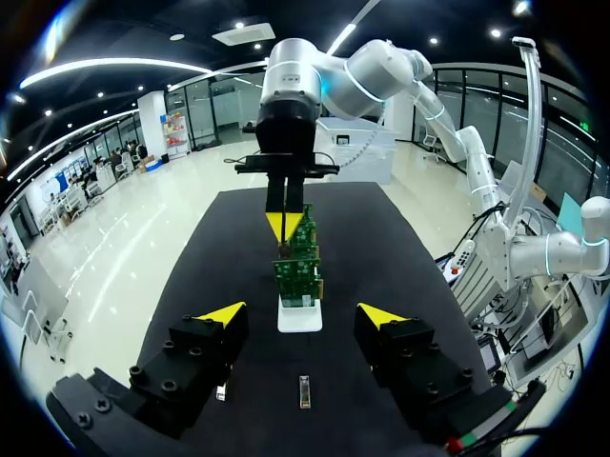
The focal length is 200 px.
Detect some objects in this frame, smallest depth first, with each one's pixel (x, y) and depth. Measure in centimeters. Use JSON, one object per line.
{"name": "small metal module", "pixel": [304, 391], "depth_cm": 23.3}
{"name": "white office chair", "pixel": [429, 140], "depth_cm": 383.4}
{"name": "display shelf", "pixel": [174, 129], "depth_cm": 434.2}

